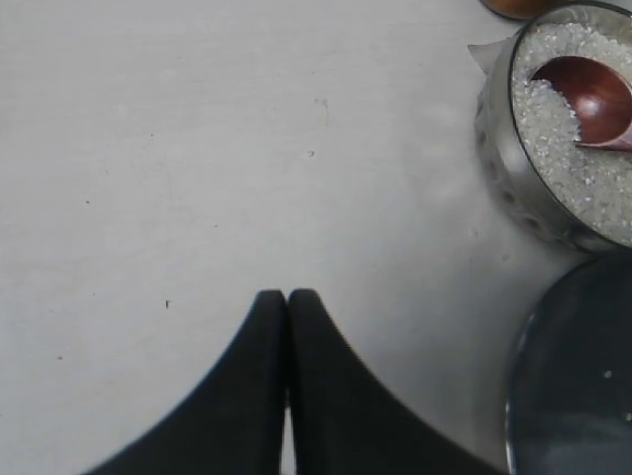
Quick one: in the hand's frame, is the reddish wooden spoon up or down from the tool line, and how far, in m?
up: 0.015m
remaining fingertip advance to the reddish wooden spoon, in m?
0.198m
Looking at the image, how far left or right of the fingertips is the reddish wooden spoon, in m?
right: 0.175m
